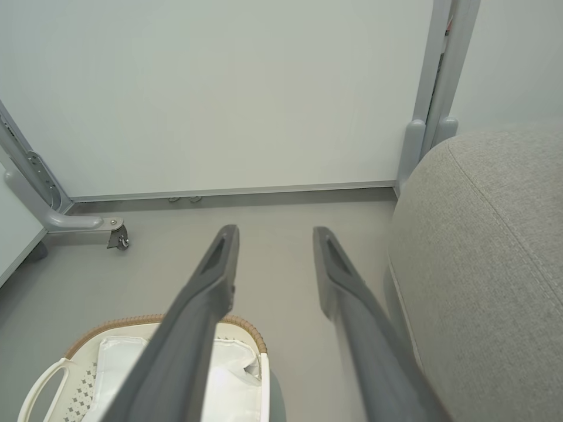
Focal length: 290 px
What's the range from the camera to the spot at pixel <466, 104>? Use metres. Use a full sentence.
The distance between the lens and the spot at pixel <466, 104> is 0.622 m.
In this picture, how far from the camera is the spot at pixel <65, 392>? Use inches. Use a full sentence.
The spot at pixel <65, 392> appears at a camera distance of 14.7 in.
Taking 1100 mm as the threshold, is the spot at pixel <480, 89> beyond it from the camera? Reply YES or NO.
NO
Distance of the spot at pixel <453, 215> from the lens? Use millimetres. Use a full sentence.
Seen from the camera, the spot at pixel <453, 215> lies at a depth of 326 mm.
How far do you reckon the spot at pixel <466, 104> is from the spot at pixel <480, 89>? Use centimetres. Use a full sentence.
The vector from the spot at pixel <466, 104> to the spot at pixel <480, 89> has a length of 3.6 cm.
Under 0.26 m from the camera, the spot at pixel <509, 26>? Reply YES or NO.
NO
